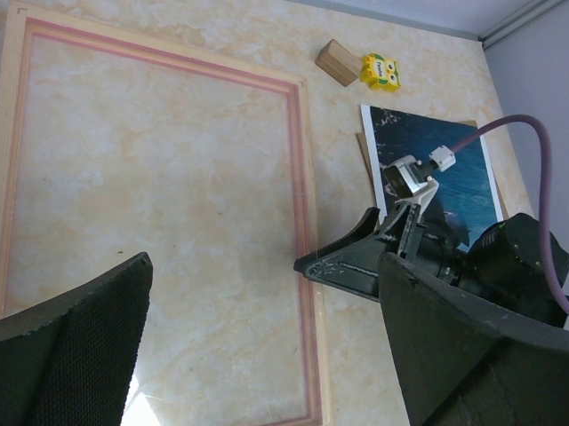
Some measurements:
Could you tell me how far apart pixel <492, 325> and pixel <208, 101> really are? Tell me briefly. That's roughly 42.4cm.
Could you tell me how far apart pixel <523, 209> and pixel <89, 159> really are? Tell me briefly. That's roughly 75.0cm.
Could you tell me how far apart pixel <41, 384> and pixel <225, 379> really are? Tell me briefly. That's roughly 34.6cm.
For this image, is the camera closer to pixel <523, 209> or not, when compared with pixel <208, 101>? No.
